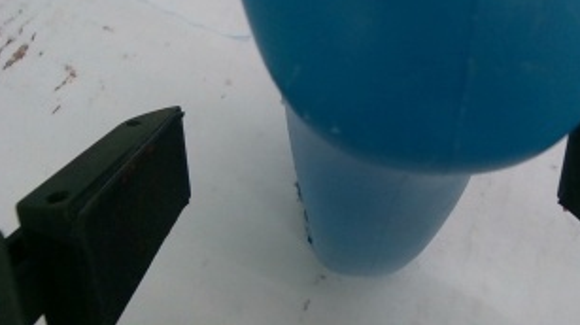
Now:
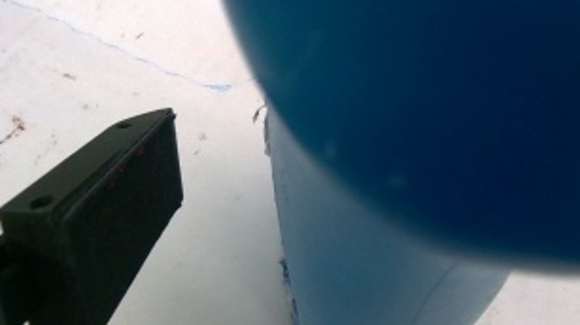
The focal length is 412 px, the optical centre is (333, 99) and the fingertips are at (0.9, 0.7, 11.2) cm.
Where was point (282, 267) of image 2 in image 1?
[296, 188]
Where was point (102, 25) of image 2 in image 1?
out of view
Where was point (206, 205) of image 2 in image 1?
[234, 141]
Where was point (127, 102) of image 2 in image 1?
[160, 53]
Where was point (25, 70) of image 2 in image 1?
[70, 23]
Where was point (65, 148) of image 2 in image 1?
[111, 93]
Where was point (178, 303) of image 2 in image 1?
[214, 218]
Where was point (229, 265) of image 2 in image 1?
[254, 189]
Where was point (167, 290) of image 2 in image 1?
[205, 208]
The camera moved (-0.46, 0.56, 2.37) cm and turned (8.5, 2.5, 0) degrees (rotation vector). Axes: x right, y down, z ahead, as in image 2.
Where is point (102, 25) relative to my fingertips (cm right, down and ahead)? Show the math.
In image 1: out of view, so can't triangulate
Depth by eye ≈ 22.5 cm
Right of the camera = (x - centre x) * depth / focal length = (102 - 333) * 22.5 / 412 = -12.6 cm
Down from the camera = (y - centre y) * depth / focal length = (25 - 99) * 22.5 / 412 = -4.0 cm
Offset = (right, down, depth) - fingertips = (-12.6, -4.0, 22.5) - (0.9, 0.7, 11.2) = (-13.5, -4.7, 11.3) cm
Would the fingertips close on that exact spot? no
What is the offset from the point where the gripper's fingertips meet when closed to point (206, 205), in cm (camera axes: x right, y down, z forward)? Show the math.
In image 1: (234, 141)
Lens distortion: small
With the camera's turn undone = (234, 141) rotated by (-8.5, -2.5, 0) degrees = (212, 205)
Parallax in x = 212 - 206 = 6 px, too small to triangulate
Depth by eye ≈ 16.8 cm
Right of the camera = (x - centre x) * depth / focal length = (206 - 333) * 16.8 / 412 = -5.2 cm
Down from the camera = (y - centre y) * depth / focal length = (205 - 99) * 16.8 / 412 = 4.3 cm
Offset = (right, down, depth) - fingertips = (-5.2, 4.3, 16.8) - (0.9, 0.7, 11.2) = (-6.1, 3.6, 5.6) cm
Would the fingertips close on that exact spot? no
